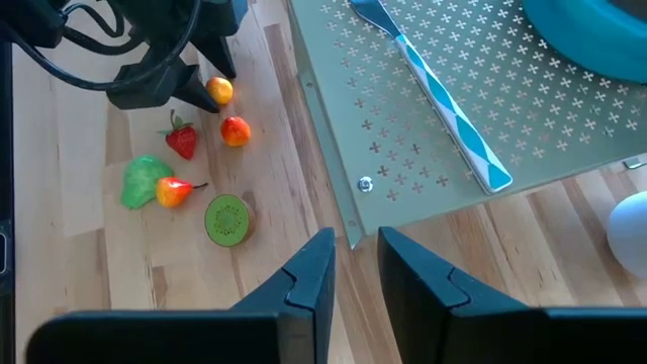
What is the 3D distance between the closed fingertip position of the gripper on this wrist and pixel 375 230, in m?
0.080

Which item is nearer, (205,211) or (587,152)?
(587,152)

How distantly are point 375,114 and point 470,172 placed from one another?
68 mm

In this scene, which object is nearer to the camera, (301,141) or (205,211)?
(205,211)

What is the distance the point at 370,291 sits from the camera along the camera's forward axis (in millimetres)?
322

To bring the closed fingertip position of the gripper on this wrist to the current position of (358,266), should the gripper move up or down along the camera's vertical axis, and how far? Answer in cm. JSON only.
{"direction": "down", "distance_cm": 6.6}

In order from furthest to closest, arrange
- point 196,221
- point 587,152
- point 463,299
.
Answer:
1. point 196,221
2. point 587,152
3. point 463,299

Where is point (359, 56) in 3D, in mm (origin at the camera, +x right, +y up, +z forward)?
(20, 85, 220)

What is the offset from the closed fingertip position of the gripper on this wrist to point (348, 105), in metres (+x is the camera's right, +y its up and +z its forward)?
(0.001, 0.068, 0.101)

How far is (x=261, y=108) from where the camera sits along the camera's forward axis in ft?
1.248

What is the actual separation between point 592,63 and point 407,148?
0.125 m

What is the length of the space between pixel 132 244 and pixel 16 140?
19.8 centimetres

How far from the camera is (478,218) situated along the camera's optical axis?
343 mm

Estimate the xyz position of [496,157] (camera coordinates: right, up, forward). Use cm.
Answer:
(10.1, 1.5, 19.7)

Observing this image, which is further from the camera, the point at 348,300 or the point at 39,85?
the point at 39,85

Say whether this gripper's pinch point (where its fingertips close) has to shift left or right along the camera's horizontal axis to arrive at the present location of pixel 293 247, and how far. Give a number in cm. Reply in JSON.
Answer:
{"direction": "left", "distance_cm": 4.8}

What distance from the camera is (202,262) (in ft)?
1.092

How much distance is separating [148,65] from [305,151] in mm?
169

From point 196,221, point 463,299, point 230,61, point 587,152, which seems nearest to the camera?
point 463,299

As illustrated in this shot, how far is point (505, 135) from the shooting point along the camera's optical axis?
7.95 inches

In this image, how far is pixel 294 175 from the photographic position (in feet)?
1.171

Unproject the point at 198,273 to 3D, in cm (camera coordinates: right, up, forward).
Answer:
(-13.3, -9.2, 33.0)

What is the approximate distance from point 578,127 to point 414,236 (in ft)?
0.578

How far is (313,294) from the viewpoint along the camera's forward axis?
0.205 ft

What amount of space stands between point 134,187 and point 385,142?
10.92 inches

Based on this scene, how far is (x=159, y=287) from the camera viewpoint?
32.7cm

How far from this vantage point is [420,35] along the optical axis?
224mm
